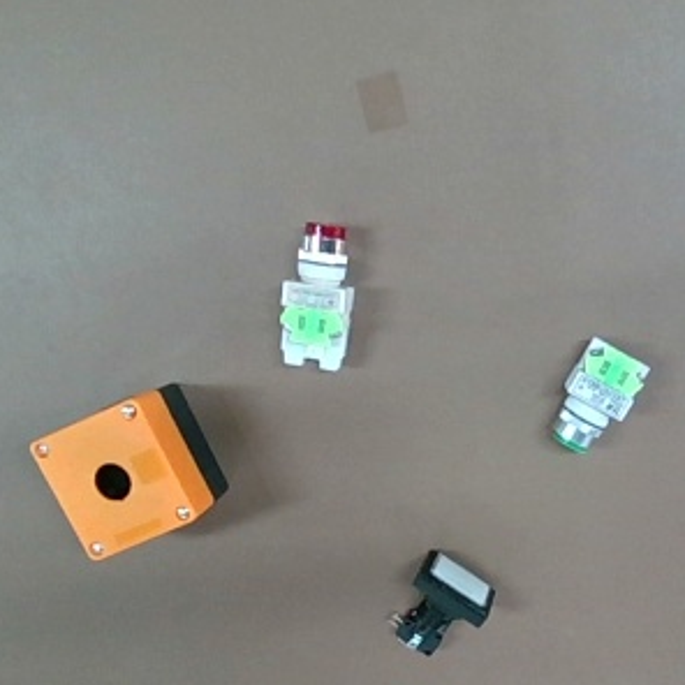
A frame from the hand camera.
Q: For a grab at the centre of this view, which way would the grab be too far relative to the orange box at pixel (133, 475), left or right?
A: right
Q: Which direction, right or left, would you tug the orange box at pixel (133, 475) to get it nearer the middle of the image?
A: right
